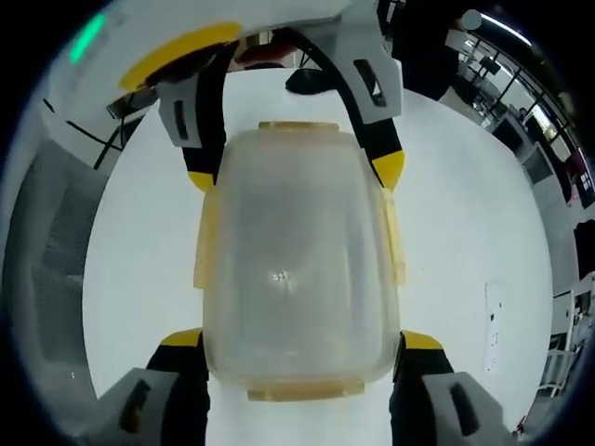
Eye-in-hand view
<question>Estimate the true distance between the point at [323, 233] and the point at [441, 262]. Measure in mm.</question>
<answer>152 mm.</answer>
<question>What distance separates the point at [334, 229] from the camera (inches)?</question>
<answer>5.9 in.</answer>
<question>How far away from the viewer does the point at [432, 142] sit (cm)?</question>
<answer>25.1 cm.</answer>
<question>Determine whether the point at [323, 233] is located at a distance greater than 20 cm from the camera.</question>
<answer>No.</answer>
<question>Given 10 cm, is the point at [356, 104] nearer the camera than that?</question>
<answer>Yes.</answer>
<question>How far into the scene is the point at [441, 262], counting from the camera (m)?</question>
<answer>0.182 m.</answer>
